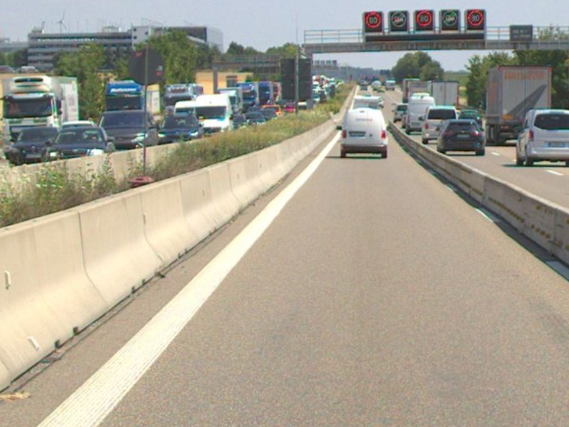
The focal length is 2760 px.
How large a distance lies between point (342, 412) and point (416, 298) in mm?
9167

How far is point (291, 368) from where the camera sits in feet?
55.7

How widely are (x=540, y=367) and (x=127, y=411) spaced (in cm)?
355

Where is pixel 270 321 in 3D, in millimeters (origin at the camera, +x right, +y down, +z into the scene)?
(-103, 804, 20880)

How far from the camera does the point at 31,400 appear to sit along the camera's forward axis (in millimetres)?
14925

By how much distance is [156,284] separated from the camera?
24.0 m

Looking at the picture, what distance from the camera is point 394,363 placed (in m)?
17.4

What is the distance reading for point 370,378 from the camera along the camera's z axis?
53.6ft

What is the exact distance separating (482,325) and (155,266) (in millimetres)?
4965

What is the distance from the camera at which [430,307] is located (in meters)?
22.6

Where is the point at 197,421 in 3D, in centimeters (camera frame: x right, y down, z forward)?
(-44, 105, 1411)

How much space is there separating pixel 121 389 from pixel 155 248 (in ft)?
33.4

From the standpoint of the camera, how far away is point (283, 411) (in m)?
14.4

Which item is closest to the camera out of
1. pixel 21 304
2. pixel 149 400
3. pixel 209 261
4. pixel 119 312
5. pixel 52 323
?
pixel 149 400

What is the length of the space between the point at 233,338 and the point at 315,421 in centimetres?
498

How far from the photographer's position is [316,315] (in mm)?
21556

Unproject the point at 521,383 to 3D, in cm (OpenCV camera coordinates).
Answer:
(139, 99, 1614)

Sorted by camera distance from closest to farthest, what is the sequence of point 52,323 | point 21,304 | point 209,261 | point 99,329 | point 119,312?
1. point 21,304
2. point 52,323
3. point 99,329
4. point 119,312
5. point 209,261

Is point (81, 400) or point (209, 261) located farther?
point (209, 261)

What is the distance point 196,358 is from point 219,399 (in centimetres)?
249

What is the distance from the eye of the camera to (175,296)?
78.0 feet

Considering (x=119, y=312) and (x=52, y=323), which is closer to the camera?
(x=52, y=323)

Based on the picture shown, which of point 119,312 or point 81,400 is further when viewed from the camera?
point 119,312
